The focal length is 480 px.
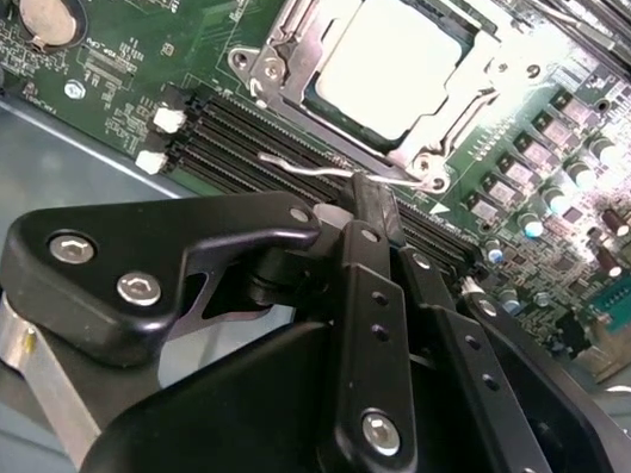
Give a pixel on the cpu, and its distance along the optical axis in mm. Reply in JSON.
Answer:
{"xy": [390, 66], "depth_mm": 168}

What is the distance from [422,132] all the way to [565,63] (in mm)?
57

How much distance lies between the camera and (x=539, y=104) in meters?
0.178

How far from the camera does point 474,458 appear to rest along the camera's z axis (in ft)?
0.228

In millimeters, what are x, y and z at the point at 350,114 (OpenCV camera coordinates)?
(13, -46, 178)

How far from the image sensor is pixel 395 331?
0.085 metres

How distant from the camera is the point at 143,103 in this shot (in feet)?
0.631

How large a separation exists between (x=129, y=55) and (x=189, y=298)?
128mm

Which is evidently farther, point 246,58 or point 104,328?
point 246,58

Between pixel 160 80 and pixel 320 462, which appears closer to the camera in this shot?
pixel 320 462

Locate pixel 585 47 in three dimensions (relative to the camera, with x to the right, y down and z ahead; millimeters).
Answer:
(96, -67, 164)

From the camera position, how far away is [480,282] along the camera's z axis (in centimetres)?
20.8

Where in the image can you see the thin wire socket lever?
[301, 170]

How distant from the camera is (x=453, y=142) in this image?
0.605 feet

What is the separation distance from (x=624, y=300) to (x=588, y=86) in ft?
0.346

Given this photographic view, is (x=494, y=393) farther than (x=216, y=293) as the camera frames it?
No

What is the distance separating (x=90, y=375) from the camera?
6.9 centimetres

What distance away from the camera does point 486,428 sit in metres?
0.071

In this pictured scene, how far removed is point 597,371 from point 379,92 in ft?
0.540
